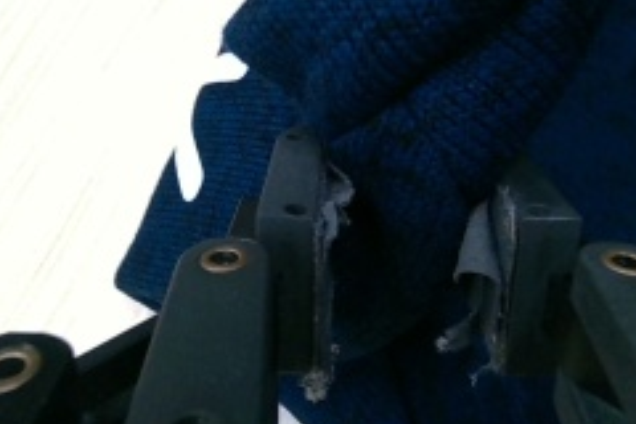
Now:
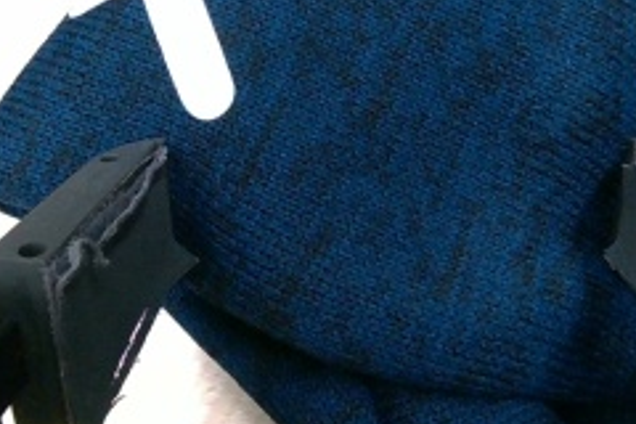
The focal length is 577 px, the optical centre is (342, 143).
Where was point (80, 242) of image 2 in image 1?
on the gripper
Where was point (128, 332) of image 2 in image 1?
on the gripper
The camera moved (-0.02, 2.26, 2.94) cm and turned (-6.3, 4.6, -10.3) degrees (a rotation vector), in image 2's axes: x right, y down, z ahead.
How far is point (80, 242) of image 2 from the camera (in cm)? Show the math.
In image 1: it moves with the camera, so can't triangulate
Depth ≈ 6.9 cm
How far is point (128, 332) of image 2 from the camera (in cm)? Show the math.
In image 1: it moves with the camera, so can't triangulate
Depth ≈ 8.0 cm
